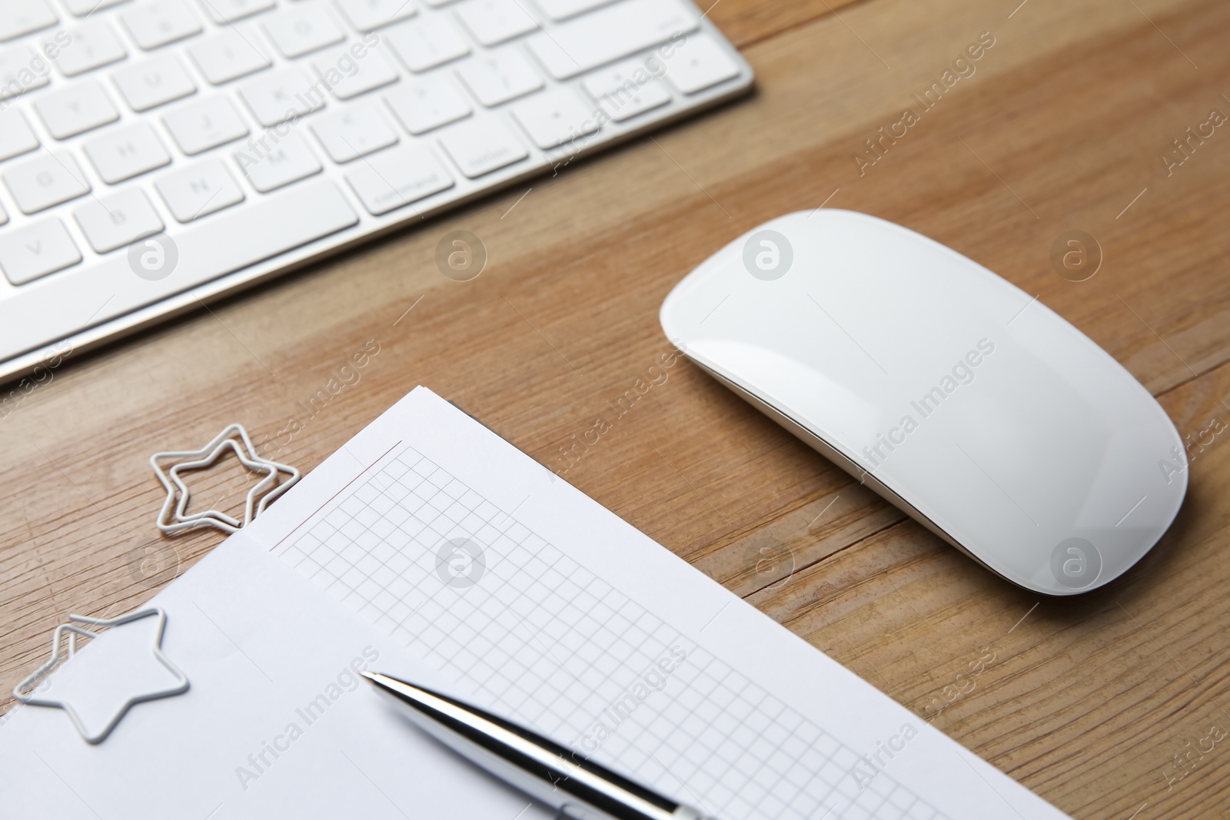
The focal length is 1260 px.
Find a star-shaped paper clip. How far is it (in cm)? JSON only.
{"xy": [71, 649], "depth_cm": 23.7}
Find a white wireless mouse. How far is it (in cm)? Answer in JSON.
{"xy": [941, 393], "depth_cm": 24.3}
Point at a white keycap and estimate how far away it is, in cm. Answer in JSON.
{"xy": [397, 177], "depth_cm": 28.6}
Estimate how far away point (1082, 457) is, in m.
0.24
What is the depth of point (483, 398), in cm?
27.1
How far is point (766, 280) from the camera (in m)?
0.26
